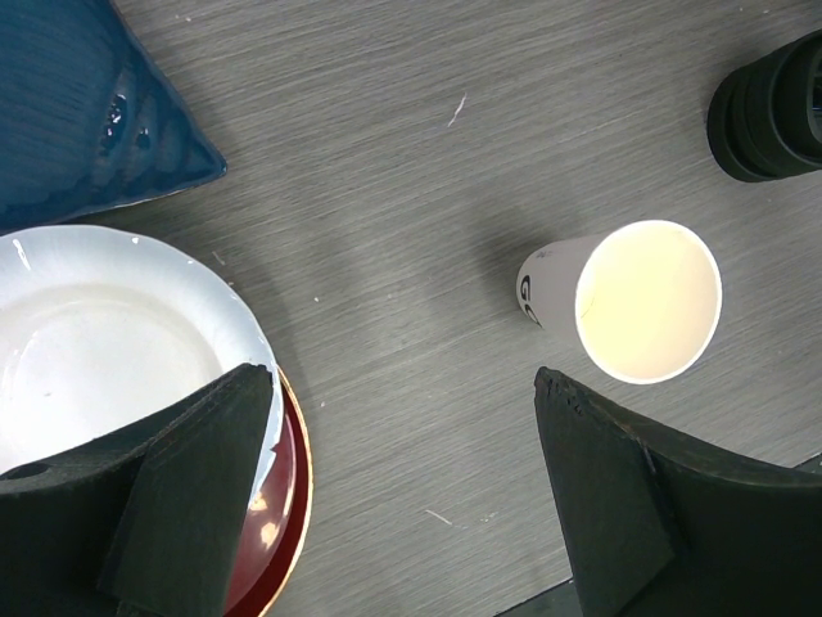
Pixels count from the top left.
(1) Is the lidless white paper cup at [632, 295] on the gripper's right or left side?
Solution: Right
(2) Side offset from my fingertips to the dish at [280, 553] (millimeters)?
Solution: Left: 85 millimeters
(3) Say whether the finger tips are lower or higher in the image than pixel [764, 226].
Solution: Lower
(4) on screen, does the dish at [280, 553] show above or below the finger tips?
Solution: Below
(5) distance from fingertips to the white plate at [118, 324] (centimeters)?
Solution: 23.3 centimeters
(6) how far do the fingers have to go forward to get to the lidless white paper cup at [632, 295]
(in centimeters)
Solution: 13.5 centimeters
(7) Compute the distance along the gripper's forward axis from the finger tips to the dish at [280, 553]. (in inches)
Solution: 0.4 inches
